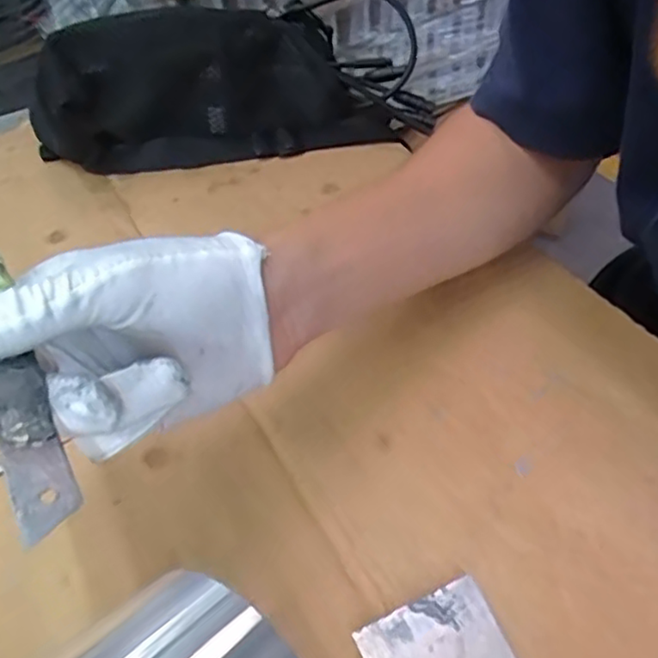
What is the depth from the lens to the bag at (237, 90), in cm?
48.7
